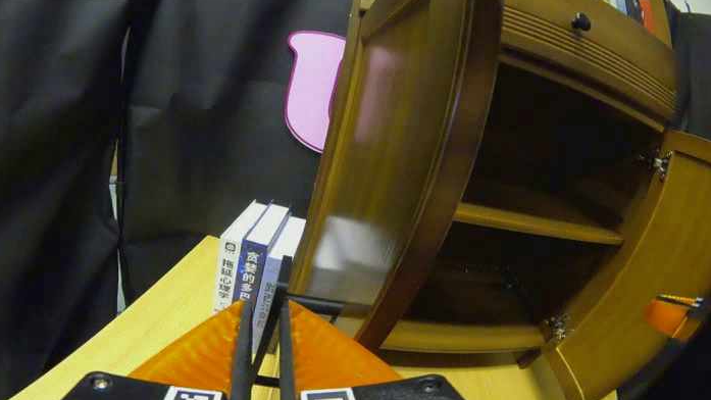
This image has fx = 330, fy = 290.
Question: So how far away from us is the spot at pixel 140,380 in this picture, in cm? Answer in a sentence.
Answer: The spot at pixel 140,380 has a depth from the camera of 6.3cm.

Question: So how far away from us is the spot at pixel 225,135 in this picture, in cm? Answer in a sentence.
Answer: The spot at pixel 225,135 has a depth from the camera of 64.8cm.

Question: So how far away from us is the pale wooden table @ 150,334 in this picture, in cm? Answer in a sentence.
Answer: The pale wooden table @ 150,334 has a depth from the camera of 42.0cm.

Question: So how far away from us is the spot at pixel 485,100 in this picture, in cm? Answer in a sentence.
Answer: The spot at pixel 485,100 has a depth from the camera of 11.2cm.

